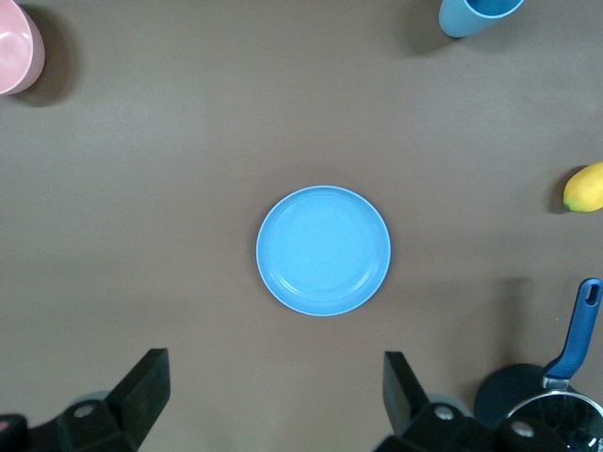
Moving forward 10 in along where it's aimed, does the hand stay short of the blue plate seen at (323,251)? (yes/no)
yes
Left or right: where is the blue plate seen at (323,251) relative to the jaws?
right
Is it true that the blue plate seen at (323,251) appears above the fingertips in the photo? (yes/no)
yes
